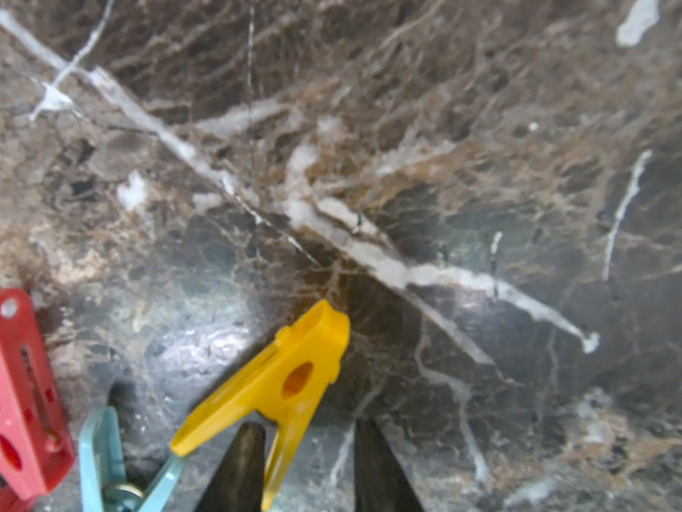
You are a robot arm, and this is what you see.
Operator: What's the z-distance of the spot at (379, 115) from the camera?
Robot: Depth: 8.0 centimetres.
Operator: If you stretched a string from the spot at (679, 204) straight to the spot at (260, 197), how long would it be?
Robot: Just about 9.2 centimetres.
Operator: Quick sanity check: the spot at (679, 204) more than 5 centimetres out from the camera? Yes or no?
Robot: Yes
